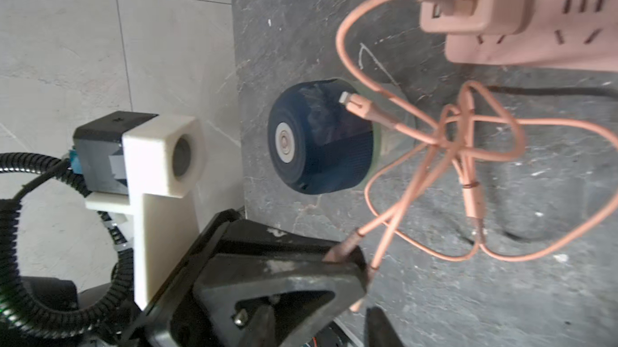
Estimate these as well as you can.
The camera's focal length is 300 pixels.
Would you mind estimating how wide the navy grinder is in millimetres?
Probably around 93 millimetres.
